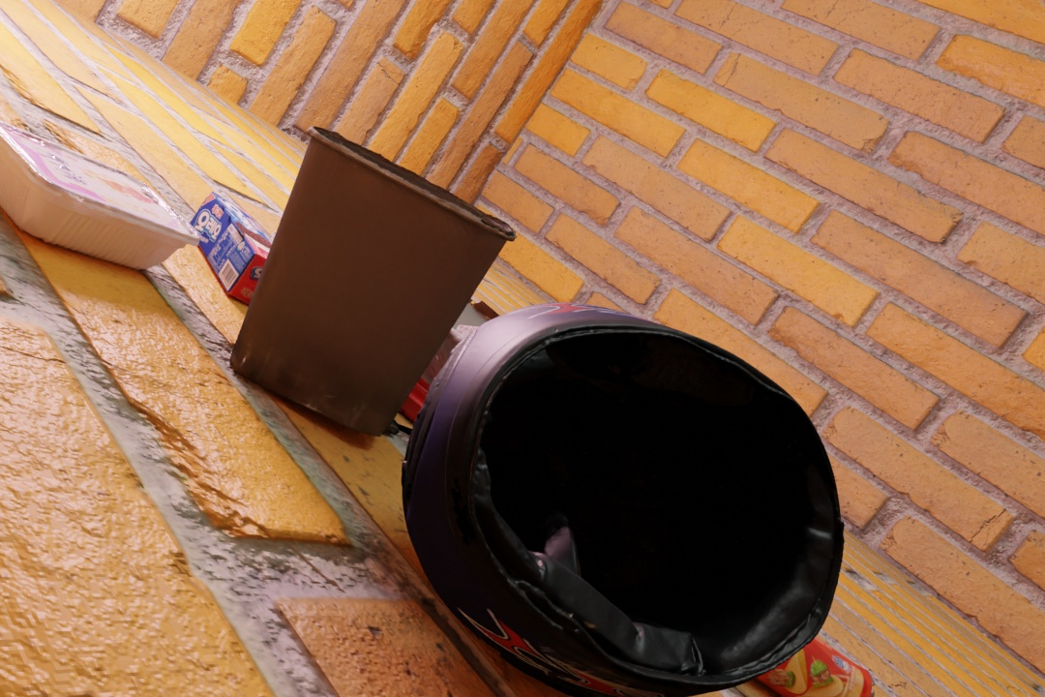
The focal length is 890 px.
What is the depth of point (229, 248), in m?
0.996
